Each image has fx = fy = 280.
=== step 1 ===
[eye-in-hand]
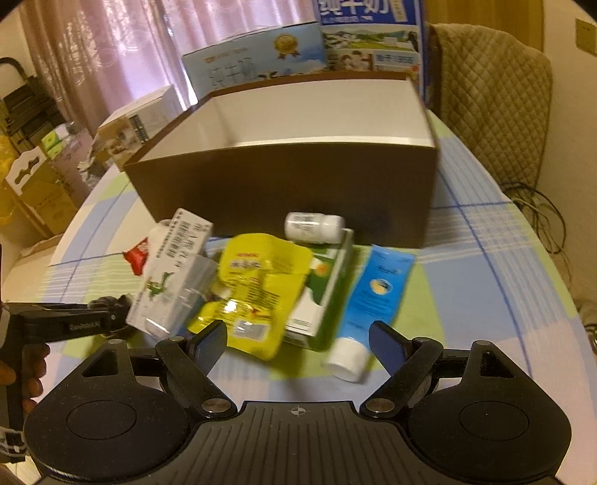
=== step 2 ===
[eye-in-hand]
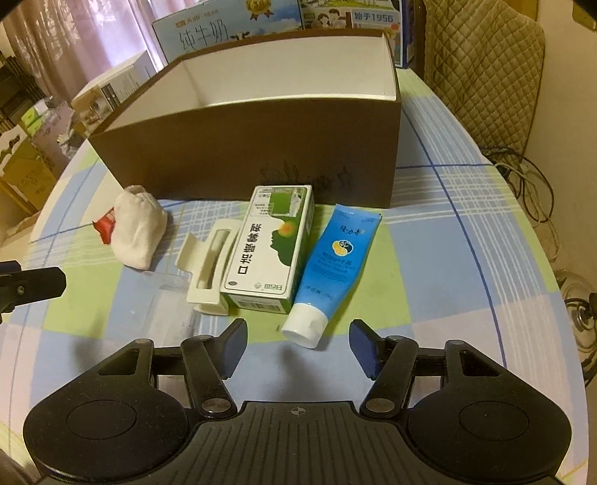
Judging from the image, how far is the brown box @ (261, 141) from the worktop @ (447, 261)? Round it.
19 centimeters
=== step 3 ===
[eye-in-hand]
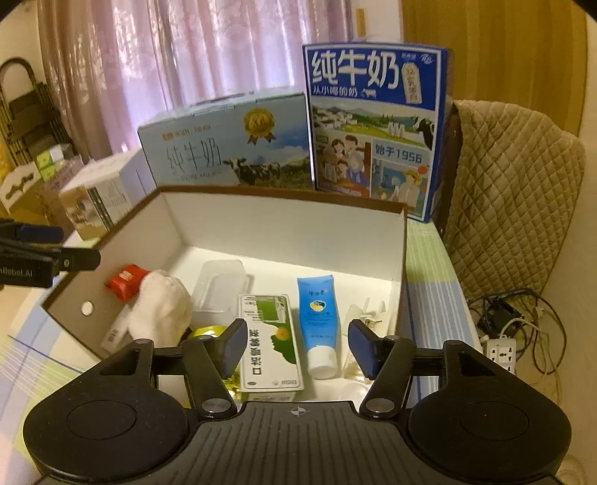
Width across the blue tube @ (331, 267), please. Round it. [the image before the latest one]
4 centimeters
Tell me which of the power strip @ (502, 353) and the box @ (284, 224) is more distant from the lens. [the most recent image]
The power strip
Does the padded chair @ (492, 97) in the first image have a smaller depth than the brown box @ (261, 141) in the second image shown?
No
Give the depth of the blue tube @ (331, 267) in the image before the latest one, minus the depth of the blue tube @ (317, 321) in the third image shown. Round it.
-7 centimeters
